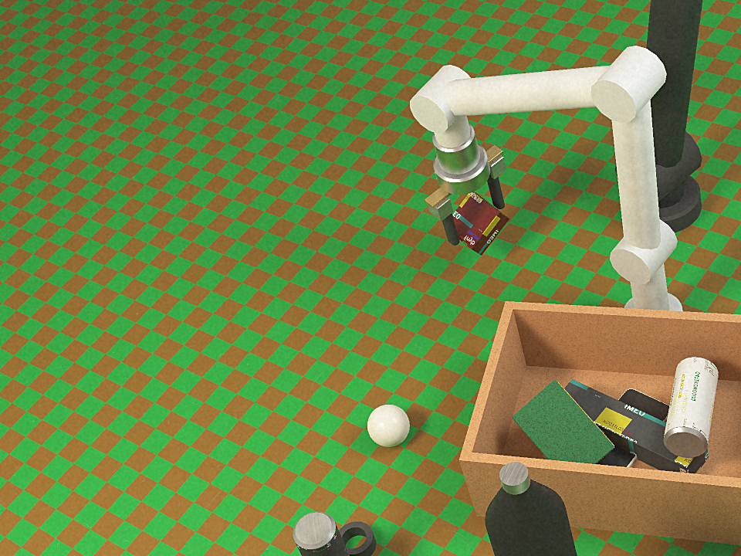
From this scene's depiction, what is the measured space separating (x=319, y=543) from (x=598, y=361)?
47.8 centimetres

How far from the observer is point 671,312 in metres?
1.87

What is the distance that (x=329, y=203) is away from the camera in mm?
2348

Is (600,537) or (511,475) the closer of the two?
(511,475)

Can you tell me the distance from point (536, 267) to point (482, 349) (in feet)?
0.54

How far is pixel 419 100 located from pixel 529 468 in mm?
492

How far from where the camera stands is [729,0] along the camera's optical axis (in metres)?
2.47

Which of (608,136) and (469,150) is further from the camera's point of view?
(608,136)

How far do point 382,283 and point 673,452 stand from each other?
0.57 meters

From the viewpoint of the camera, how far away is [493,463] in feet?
5.82

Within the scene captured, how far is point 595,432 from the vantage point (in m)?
1.84

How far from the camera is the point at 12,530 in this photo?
2.04 metres

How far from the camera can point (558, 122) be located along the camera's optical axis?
2355mm

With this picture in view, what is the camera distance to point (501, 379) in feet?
6.24

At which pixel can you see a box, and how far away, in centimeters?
(478,222), 210.3 centimeters

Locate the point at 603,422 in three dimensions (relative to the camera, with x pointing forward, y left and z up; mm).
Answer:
(1879, -297, -185)

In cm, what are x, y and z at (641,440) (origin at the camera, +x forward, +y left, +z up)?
(184.7, -33.9, -20.4)
